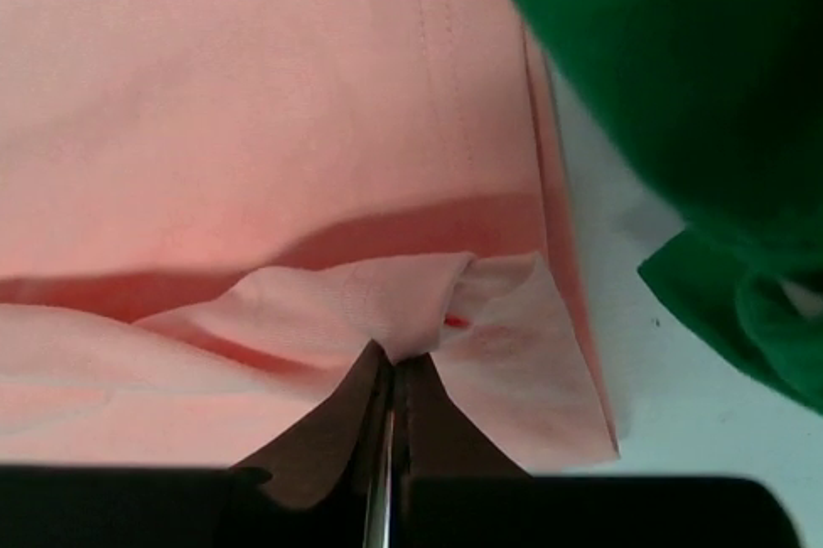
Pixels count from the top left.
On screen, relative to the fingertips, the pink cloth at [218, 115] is higher.
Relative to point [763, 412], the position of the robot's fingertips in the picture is higher.
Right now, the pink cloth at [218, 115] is 0.086 meters from the gripper tips.
